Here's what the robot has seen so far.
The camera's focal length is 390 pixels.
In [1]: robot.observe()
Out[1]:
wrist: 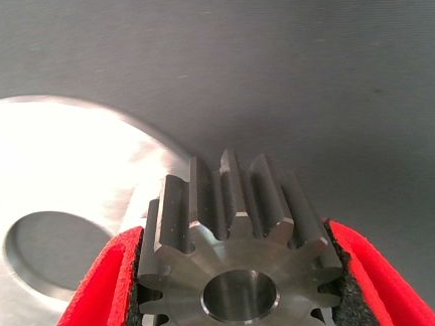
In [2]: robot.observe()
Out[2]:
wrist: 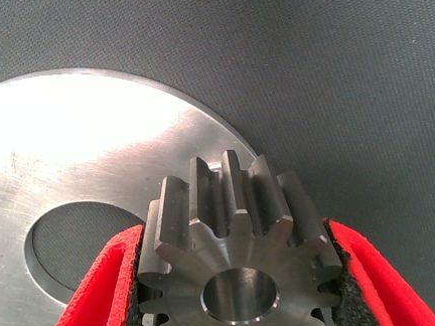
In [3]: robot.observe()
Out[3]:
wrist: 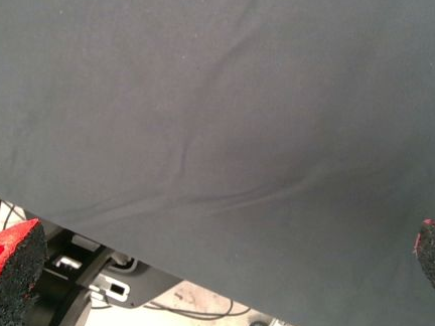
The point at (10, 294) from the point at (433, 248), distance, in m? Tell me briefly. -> I get 0.096 meters.
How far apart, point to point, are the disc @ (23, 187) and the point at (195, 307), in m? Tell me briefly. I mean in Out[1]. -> About 0.089 meters, straight-line.
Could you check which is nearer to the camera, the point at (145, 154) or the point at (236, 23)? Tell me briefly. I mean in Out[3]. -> The point at (236, 23).
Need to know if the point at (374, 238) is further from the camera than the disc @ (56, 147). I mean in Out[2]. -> Yes
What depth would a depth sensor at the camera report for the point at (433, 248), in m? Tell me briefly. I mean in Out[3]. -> 0.094 meters from the camera.
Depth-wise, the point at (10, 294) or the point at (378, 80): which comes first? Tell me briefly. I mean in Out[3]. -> The closer one is the point at (10, 294).
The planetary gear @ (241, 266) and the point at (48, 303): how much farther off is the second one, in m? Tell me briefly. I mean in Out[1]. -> The point at (48, 303) is farther by 0.092 meters.
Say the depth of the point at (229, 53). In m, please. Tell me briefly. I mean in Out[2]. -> Estimated at 0.114 meters.
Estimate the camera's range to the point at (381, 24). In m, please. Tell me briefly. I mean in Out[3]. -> Estimated at 0.222 meters.
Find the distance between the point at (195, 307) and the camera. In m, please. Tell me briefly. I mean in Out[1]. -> Close to 0.082 meters.
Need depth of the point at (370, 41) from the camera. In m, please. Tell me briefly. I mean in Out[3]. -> Around 0.226 meters.
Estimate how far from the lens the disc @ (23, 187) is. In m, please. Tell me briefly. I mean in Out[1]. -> 0.138 meters.
